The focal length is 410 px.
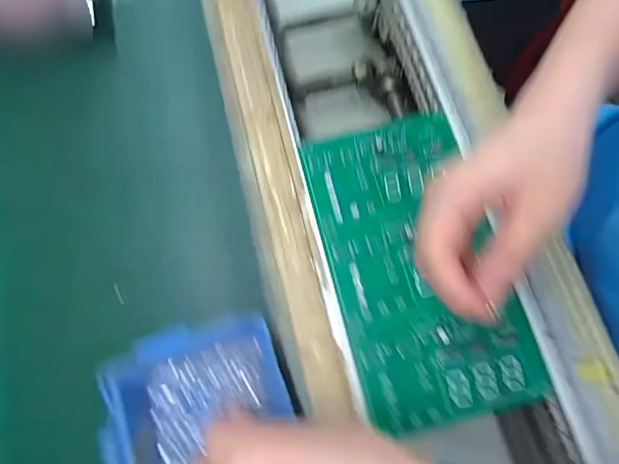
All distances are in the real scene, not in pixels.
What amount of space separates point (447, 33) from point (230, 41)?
190 millimetres

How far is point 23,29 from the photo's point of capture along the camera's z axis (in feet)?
1.153

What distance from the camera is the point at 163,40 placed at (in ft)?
1.301

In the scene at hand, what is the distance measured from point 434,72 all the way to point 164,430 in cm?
33.8

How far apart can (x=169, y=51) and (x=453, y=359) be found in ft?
1.219

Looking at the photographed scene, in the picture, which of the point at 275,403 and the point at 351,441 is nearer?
the point at 351,441

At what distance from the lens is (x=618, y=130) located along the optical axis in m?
0.287

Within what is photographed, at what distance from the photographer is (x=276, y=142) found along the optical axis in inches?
12.86

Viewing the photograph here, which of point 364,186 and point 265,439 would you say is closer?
point 265,439

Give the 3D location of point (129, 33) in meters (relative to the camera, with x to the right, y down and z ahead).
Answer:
(-0.163, -0.182, 0.384)

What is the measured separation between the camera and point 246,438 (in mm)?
198

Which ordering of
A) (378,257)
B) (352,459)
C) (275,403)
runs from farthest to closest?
(378,257)
(275,403)
(352,459)

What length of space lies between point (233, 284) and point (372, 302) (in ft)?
0.407

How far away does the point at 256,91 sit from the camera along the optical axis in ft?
1.124

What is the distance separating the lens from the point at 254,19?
379 mm

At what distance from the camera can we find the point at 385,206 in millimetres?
313

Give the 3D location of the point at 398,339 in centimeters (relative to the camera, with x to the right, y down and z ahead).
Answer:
(6.4, 7.6, 28.3)

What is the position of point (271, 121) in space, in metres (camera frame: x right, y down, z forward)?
(-0.030, -0.090, 0.334)

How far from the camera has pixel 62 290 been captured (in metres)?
0.307

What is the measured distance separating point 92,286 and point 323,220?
0.589 ft

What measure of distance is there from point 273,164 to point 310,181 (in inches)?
1.26

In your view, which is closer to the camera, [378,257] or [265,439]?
[265,439]

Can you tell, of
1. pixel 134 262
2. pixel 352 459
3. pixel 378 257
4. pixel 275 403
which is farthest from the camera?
pixel 134 262
